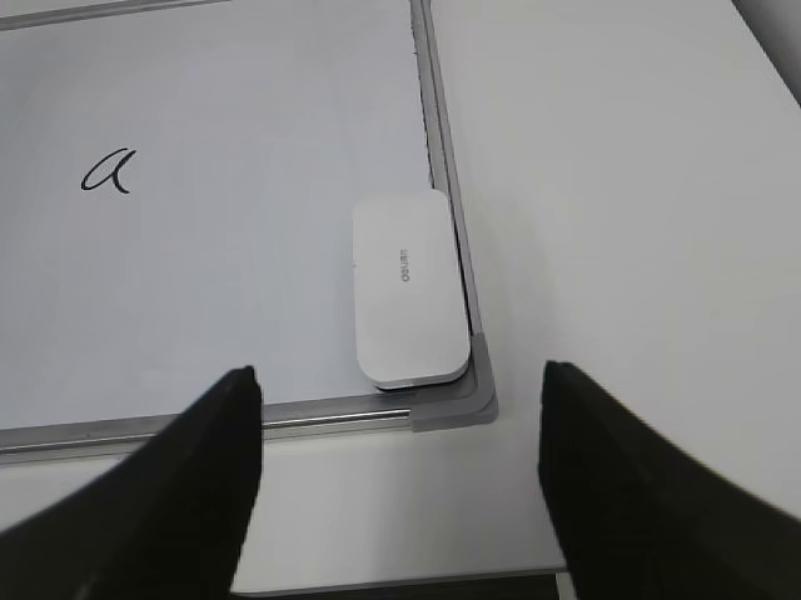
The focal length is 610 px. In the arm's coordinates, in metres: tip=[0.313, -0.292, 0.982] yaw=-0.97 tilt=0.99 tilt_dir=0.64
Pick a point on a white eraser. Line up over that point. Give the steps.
White eraser: pixel (407, 285)
Where the gripper would land: (423, 560)
Offset right in the picture ~ -0.002 m
Offset up in the picture ~ 0.142 m
Picture right, in the arm's axes = (cos(yaw), sin(yaw)) = (cos(-0.97), sin(-0.97)) = (0.565, -0.825)
Picture up, in the arm's axes = (-sin(yaw), cos(yaw)) = (0.825, 0.565)
Move = offset right * picture right + offset up * picture up = -0.002 * (0.565, -0.825) + 0.142 * (0.825, 0.565) = (0.116, 0.082) m
Goal = tip + move = (0.313, -0.292) + (0.116, 0.082) = (0.429, -0.210) m
Distance to move = sqrt(0.116**2 + 0.082**2) = 0.142 m
Lined up already (within 0.02 m)? 0.142 >= 0.02, so no
